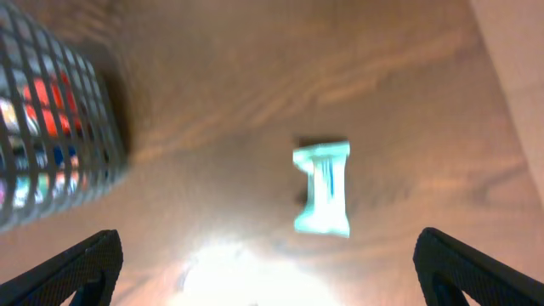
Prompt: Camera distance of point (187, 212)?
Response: roughly 441 millimetres

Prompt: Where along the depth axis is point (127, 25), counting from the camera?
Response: roughly 455 millimetres

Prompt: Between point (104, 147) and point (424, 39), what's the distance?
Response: roughly 499 millimetres

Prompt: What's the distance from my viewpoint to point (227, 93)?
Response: roughly 441 millimetres

